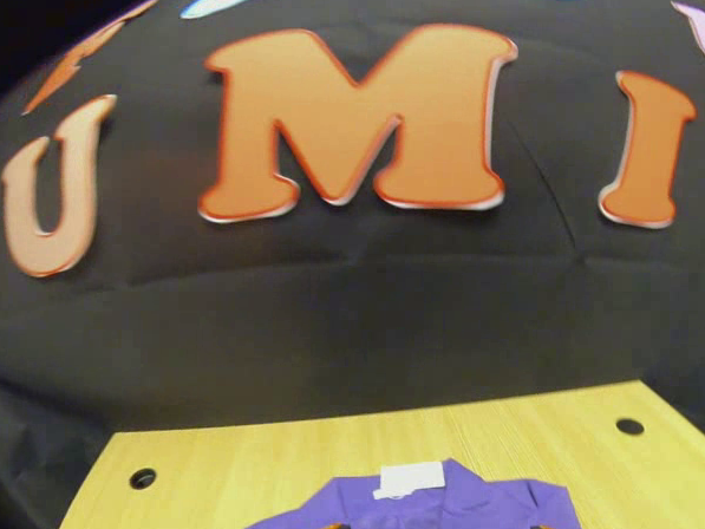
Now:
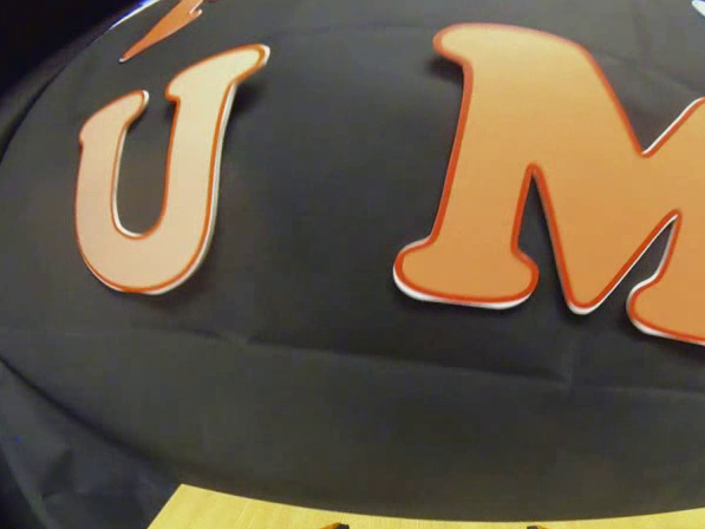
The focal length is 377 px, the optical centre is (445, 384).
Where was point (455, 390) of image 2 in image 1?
[268, 287]
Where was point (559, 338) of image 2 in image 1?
[329, 227]
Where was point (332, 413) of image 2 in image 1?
[193, 330]
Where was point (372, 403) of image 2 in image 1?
[216, 313]
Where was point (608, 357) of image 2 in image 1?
[380, 233]
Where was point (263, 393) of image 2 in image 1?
[146, 326]
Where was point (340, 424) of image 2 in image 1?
[201, 337]
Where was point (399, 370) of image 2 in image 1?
[226, 281]
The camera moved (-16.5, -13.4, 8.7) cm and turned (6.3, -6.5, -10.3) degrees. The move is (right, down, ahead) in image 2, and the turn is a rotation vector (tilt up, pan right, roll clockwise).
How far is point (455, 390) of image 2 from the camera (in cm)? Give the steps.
Same point in image 1: (268, 287)
Lens distortion: too large to triangulate
Depth ~ 39.1 cm
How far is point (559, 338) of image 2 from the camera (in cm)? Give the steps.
Same point in image 1: (329, 227)
Lens distortion: too large to triangulate
Depth ~ 35.0 cm
